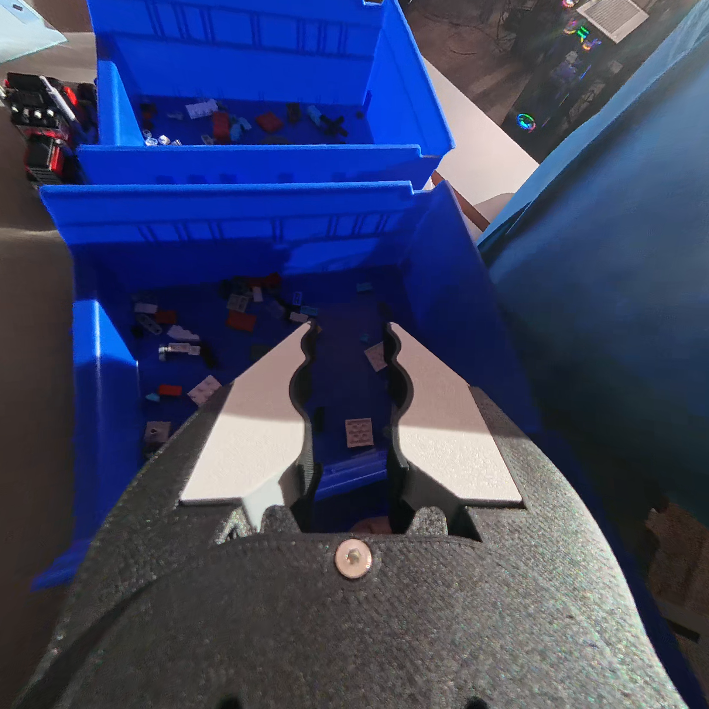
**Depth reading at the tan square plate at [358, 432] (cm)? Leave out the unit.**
27.0

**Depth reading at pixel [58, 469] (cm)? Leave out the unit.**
22.2

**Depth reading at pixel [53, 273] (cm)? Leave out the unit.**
26.1

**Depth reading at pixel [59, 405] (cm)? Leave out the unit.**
23.4

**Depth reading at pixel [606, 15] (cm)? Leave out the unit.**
138.6

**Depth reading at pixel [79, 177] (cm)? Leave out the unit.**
27.3

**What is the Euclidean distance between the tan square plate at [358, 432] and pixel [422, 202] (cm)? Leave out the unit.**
21.1

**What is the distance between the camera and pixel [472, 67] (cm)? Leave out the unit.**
191.0

